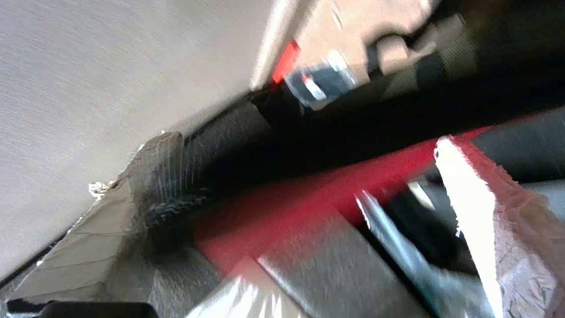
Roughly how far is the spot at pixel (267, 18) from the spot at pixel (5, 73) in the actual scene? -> About 31.6 cm, straight-line.
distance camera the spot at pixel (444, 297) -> Approximately 72.2 cm.
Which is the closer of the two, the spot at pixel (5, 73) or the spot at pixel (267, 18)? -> It looks like the spot at pixel (5, 73) is nearer.
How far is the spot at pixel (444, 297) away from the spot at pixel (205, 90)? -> It comes to 67.2 cm.
